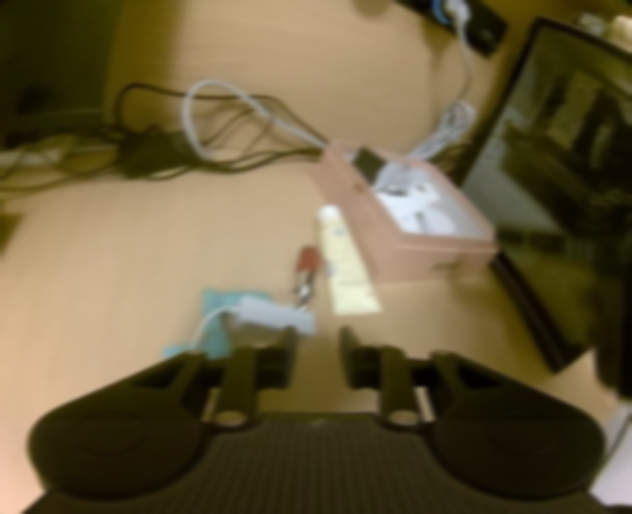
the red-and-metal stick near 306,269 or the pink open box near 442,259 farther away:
the pink open box
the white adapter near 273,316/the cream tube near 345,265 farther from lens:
the cream tube
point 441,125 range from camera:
17 in
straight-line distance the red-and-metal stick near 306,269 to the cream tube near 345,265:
2 in
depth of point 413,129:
19 in
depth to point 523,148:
15 in
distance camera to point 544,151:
14 in
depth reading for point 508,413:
2 in
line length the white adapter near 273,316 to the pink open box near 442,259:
8 in
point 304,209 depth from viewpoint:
14 in
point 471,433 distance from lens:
2 in
